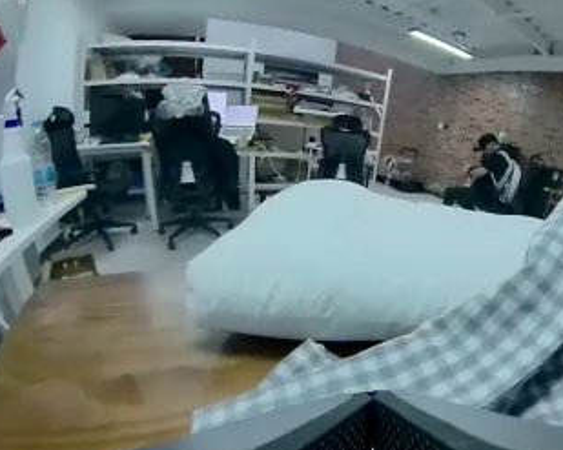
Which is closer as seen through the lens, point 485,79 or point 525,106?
point 525,106

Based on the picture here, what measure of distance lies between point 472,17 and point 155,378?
448.0cm

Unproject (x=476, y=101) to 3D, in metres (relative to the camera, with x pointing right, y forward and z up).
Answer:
(3.110, 3.645, 2.198)

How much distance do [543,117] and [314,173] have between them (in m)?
3.35

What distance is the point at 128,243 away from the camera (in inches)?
90.24

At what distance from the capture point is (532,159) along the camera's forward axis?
2092 mm

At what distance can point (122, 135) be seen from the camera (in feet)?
9.55

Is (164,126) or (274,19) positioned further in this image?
(274,19)

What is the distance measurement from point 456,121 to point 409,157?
1333mm

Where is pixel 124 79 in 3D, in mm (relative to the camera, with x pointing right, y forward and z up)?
(-1801, 2880, 1602)

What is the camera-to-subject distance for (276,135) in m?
3.73

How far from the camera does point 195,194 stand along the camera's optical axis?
82.96 inches

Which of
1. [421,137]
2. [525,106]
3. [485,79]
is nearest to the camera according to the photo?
[525,106]

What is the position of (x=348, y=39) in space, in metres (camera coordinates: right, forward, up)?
(0.872, 3.723, 2.865)

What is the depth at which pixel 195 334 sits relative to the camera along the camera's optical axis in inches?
12.07

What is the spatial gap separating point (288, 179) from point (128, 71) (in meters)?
2.53

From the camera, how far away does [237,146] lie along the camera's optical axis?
101.33 inches

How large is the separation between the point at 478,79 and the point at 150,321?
534.0 centimetres

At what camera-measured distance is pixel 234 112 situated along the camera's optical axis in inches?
112.04

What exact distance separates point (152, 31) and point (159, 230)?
3.83 meters

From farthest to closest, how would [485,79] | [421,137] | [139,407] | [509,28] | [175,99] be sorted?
[421,137] > [485,79] > [509,28] > [175,99] > [139,407]

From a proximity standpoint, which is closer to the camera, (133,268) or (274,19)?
(133,268)

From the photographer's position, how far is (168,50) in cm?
304.2
